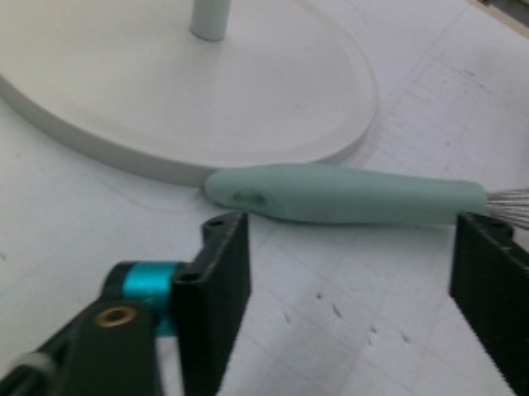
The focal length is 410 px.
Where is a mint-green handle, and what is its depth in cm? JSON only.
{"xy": [302, 192], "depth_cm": 16.6}
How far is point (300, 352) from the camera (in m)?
0.145
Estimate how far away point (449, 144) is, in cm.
26.4
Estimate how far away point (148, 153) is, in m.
0.160
